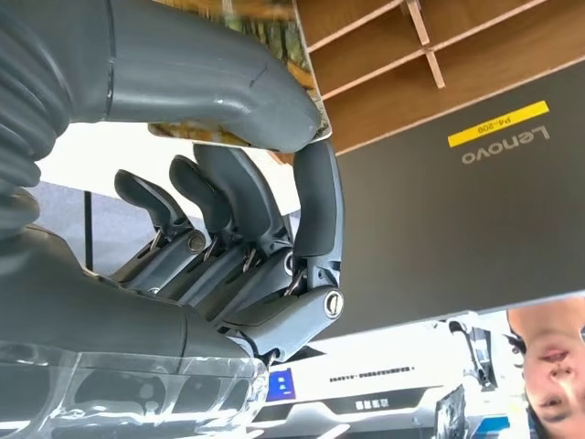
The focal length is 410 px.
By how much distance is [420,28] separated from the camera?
17.0 cm

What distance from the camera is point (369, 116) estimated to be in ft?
0.681

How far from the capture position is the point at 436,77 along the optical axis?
0.189m

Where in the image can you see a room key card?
(269, 37)

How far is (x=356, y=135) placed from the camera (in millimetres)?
209

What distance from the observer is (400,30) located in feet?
0.593

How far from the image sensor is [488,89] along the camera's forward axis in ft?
0.597

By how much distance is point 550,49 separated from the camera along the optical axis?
0.565 feet
